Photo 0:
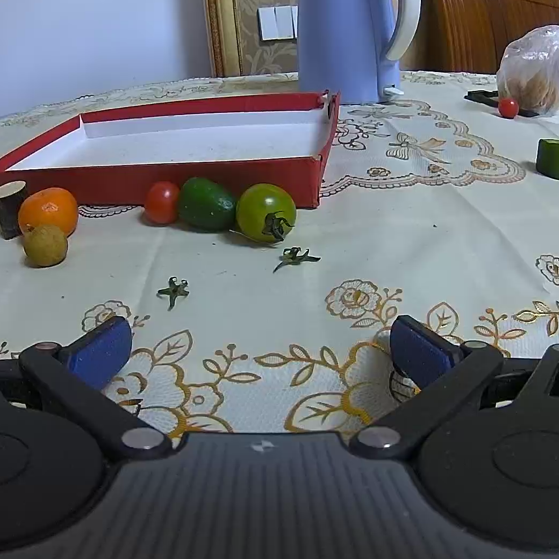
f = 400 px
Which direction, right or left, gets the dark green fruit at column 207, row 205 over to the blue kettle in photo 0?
right
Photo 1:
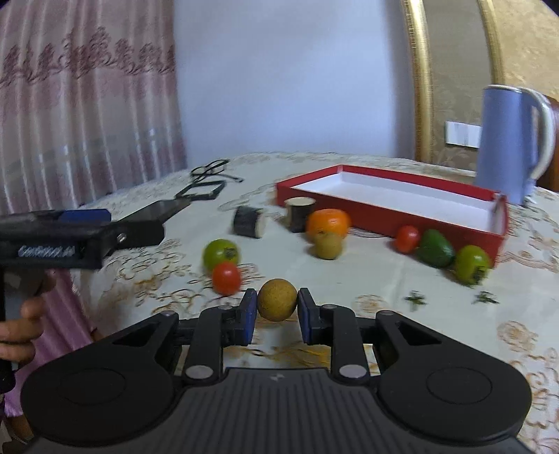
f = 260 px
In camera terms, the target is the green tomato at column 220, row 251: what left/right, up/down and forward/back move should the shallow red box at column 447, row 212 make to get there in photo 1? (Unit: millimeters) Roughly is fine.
left: 296 mm, down: 46 mm, back: 99 mm
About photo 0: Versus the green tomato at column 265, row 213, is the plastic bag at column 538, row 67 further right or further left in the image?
right
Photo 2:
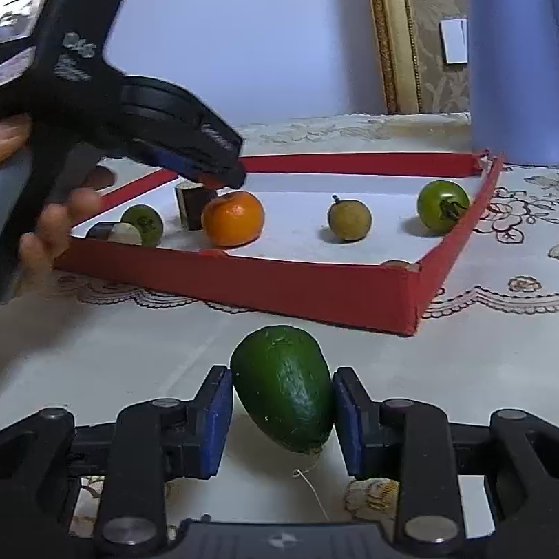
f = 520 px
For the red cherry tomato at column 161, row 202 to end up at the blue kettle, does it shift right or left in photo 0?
right
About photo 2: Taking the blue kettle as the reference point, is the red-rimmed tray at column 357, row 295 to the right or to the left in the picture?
left
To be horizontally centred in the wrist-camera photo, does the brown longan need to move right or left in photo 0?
right
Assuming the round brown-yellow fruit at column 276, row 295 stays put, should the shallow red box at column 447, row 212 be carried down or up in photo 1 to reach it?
down
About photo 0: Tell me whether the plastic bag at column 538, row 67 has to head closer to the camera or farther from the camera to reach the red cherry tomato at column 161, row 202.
closer
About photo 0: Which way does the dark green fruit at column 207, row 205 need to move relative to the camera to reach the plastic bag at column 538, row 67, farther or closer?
farther
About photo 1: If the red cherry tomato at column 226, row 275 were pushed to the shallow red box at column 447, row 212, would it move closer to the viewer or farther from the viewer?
farther
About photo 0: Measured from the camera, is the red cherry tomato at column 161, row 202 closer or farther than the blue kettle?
closer
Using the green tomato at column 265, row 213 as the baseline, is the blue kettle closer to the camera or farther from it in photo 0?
farther
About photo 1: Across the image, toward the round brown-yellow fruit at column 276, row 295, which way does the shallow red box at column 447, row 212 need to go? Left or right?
left
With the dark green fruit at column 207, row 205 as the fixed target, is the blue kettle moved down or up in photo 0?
down
